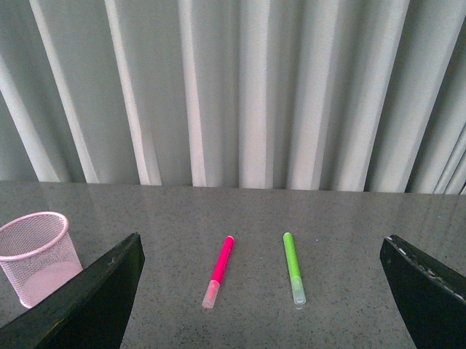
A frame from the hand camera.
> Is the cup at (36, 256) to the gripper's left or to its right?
Confirmed: left.
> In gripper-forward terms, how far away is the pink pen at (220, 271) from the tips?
About 0.224 m along the axis.
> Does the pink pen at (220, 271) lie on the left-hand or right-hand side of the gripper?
Hmm, left.
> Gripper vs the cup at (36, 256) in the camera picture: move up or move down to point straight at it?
Nudge it down.
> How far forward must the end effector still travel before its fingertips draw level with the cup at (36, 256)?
Something like 0.163 m.
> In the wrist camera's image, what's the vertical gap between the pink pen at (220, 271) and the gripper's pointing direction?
0.263 m down in the tool frame.
